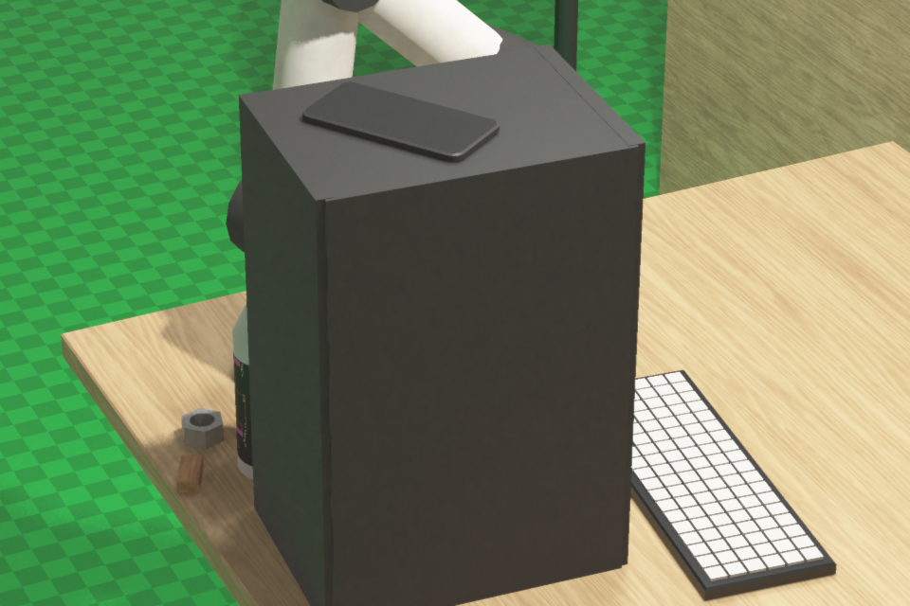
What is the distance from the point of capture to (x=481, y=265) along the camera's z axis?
2.378m

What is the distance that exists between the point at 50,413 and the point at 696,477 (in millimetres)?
1489

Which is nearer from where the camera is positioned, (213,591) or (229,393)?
(229,393)

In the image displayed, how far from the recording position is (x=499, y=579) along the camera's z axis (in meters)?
2.549

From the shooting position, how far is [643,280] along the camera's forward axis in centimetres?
305.7

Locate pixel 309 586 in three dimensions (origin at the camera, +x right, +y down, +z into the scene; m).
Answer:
(-0.130, 0.254, 2.535)

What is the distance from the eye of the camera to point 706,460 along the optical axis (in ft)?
8.927

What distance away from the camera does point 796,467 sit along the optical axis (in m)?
2.742

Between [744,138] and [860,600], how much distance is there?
1743mm

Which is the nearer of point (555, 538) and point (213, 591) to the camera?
point (555, 538)

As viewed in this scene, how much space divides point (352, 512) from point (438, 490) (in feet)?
0.262

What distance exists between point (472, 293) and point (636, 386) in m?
0.488

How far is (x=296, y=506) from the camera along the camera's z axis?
8.293 ft

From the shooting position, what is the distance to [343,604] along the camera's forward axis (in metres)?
2.497

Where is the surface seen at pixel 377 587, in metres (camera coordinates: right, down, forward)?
(-0.068, 0.252, 2.502)

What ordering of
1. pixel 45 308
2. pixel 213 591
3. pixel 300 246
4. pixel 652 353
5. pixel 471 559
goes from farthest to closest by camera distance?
pixel 45 308 → pixel 213 591 → pixel 652 353 → pixel 471 559 → pixel 300 246

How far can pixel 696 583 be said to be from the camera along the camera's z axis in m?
2.564
